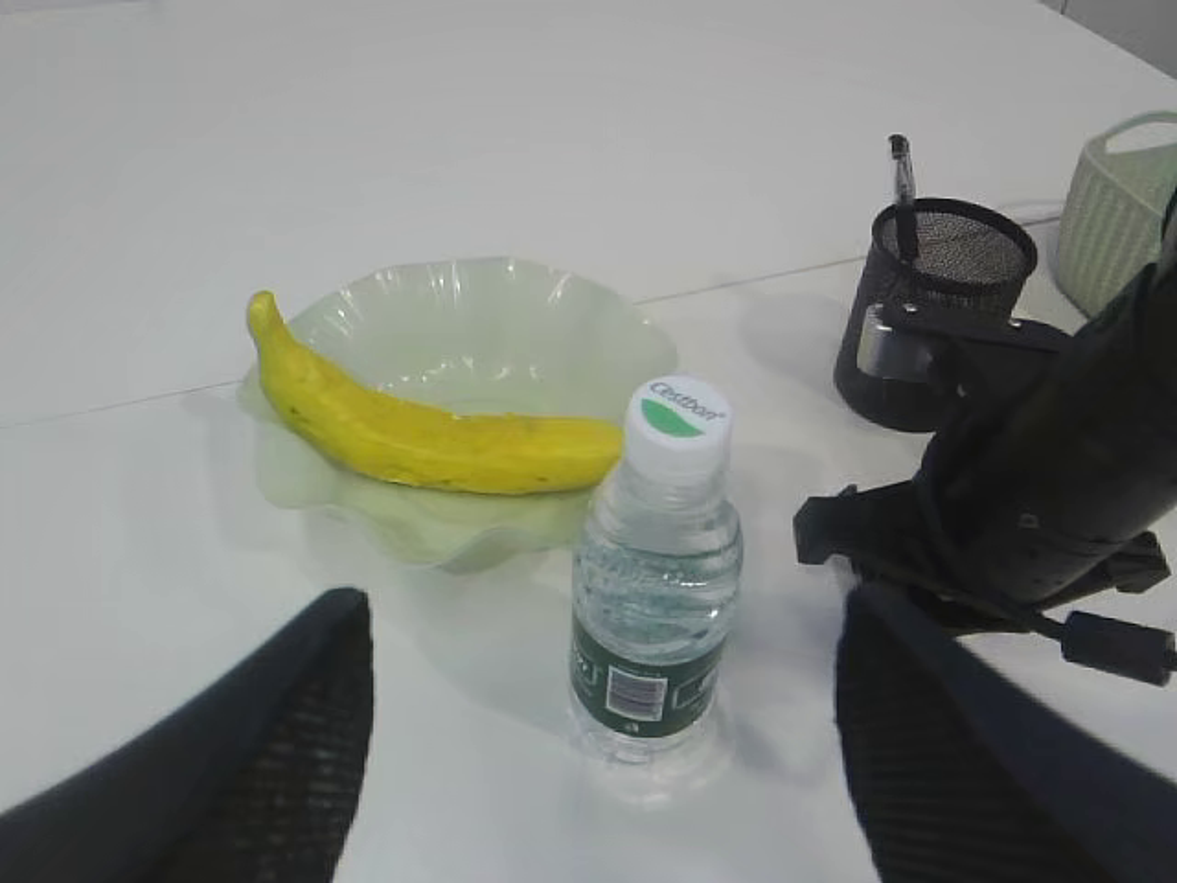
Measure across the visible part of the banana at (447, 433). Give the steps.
Actual size: about 16.8 cm
Edge pixels: (260, 361), (584, 486)
Size in pixels = sqrt((584 - 260)^2 + (486 - 361)^2) = 347 px
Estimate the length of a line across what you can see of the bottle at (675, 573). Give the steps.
Actual size: about 5.5 cm
Edge pixels: (577, 554), (737, 586)
Size in pixels = sqrt((737 - 577)^2 + (586 - 554)^2) = 163 px
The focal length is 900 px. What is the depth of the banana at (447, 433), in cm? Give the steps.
Distance = focal length * actual size / size in pixels = 900 * 16.8 / 347 = 43.6 cm
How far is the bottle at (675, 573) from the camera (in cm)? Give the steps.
Distance = focal length * actual size / size in pixels = 900 * 5.5 / 163 = 30.4 cm
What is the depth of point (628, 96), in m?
0.827
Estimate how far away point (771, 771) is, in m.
0.373
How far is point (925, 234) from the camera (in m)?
0.516
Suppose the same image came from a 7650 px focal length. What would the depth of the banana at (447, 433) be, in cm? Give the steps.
Distance = focal length * actual size / size in pixels = 7650 * 16.8 / 347 = 370.4 cm
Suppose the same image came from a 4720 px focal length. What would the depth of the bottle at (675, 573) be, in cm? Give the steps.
Distance = focal length * actual size / size in pixels = 4720 * 5.5 / 163 = 159.3 cm
